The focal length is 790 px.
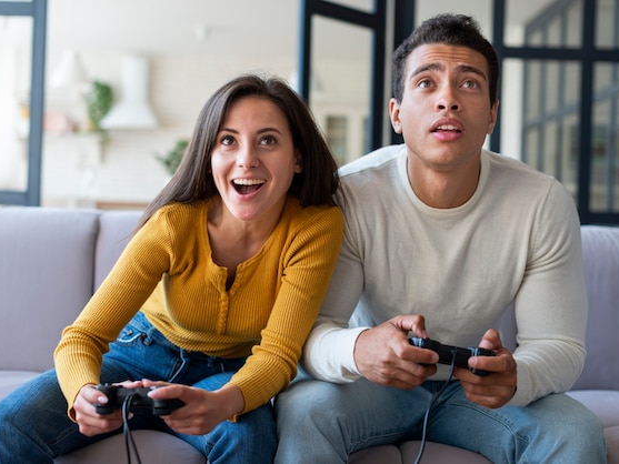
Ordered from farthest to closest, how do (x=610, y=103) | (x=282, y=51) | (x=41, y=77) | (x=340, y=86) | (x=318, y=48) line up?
(x=282, y=51)
(x=340, y=86)
(x=610, y=103)
(x=318, y=48)
(x=41, y=77)

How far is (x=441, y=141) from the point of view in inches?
64.6

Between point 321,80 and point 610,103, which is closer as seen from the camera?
point 610,103

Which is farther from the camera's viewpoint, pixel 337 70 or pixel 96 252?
pixel 337 70

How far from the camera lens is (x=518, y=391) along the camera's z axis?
4.88ft

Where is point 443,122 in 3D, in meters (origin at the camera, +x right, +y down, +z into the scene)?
(0.28, -0.23, 1.63)

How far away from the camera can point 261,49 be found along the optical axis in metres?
9.75

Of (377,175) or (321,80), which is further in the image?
(321,80)

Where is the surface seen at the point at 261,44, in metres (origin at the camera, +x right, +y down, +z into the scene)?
(-0.58, -2.26, 9.49)

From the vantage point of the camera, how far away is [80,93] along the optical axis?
991 centimetres

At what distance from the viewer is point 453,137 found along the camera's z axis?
1.64 meters

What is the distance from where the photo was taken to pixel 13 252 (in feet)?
7.44

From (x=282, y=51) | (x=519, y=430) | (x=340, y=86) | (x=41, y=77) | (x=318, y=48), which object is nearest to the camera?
(x=519, y=430)

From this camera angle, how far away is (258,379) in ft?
4.91

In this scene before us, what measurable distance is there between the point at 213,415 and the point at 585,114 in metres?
3.01

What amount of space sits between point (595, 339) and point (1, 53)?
4125 millimetres

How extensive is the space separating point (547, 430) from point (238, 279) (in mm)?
675

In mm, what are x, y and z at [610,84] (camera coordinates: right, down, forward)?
(2100, -1027, 5504)

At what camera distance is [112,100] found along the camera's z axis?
9890mm

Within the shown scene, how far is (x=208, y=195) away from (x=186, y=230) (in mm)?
122

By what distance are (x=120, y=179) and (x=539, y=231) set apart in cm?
882

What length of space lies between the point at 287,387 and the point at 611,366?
1072 millimetres

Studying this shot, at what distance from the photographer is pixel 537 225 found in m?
1.70
